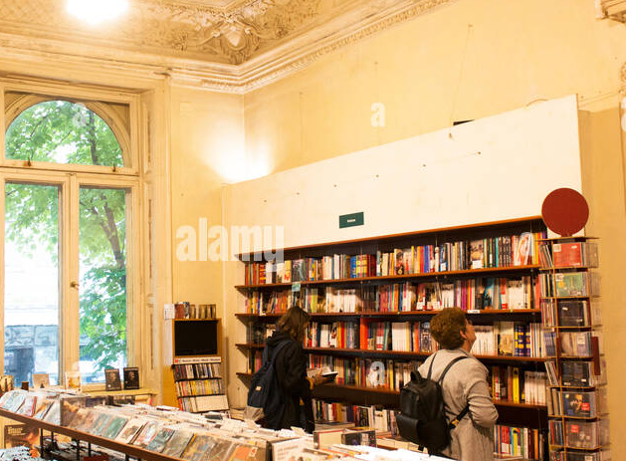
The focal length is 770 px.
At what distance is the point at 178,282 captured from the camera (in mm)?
7983

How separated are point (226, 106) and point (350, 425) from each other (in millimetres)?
3962

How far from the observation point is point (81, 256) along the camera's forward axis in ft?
25.3

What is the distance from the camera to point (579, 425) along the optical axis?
494cm

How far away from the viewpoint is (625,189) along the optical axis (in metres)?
5.18

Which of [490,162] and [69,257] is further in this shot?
[69,257]

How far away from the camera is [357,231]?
653cm

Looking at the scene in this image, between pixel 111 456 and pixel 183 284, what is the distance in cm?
364

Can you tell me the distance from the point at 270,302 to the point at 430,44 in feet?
9.62

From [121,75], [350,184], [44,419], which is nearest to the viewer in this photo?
[44,419]

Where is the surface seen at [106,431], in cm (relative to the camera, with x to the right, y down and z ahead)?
(-100, 97, 357)

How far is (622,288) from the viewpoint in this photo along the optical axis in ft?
16.9

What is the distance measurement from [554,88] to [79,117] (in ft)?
15.6

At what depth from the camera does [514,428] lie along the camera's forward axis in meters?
5.36

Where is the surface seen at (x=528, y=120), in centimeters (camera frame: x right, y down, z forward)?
(139, -70, 529)

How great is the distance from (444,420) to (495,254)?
154cm

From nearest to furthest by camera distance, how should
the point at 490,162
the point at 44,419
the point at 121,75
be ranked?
the point at 44,419, the point at 490,162, the point at 121,75

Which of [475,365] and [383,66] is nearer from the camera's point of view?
[475,365]

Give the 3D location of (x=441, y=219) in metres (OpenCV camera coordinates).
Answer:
(0.92, -0.07, 5.79)

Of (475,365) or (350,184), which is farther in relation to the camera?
(350,184)

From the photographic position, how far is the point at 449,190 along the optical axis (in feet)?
19.0

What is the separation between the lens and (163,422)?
3.38 metres

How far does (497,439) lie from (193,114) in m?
4.81
